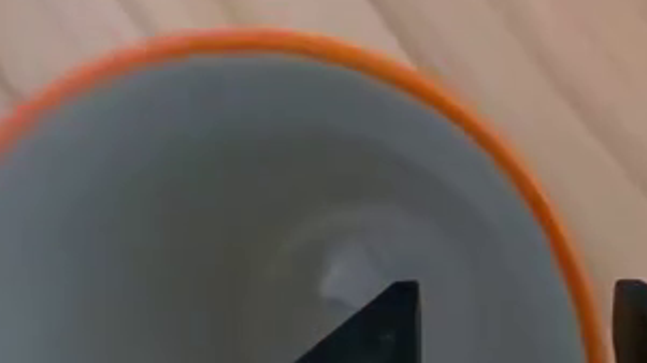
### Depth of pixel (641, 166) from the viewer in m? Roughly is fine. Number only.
0.18

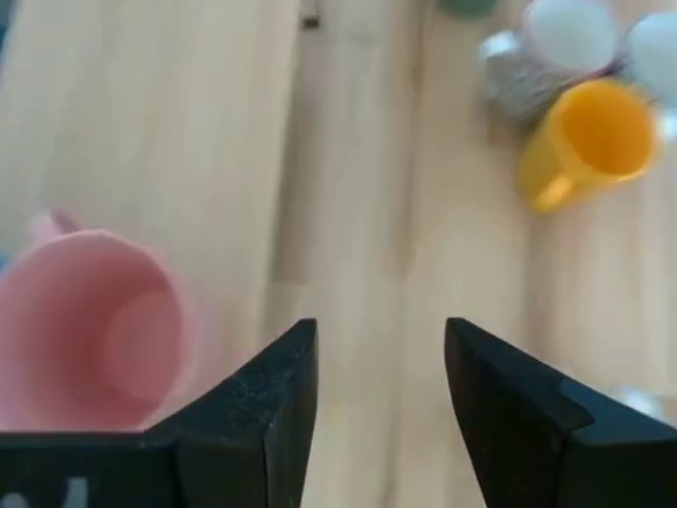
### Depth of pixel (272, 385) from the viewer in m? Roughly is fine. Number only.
0.07

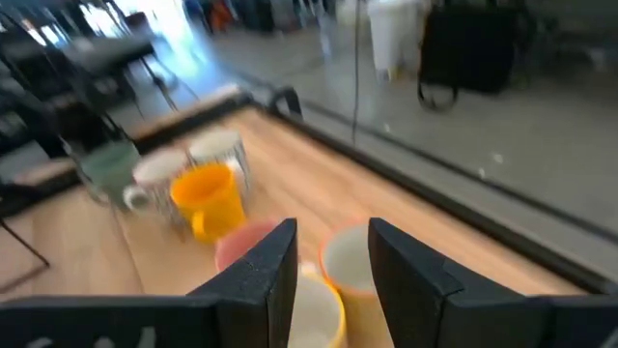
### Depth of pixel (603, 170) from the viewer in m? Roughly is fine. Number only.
1.64

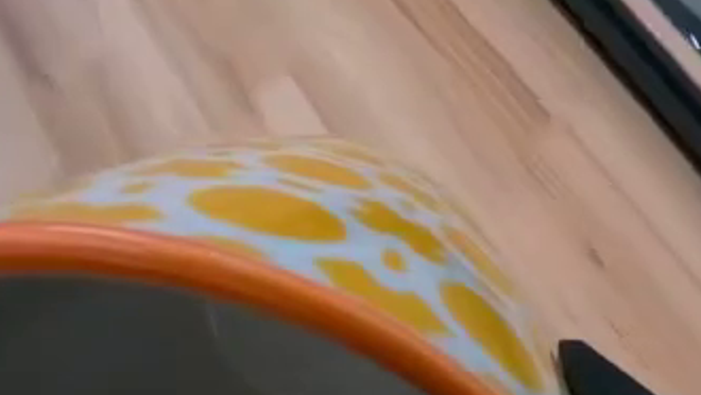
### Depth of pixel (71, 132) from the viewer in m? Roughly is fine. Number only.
0.39

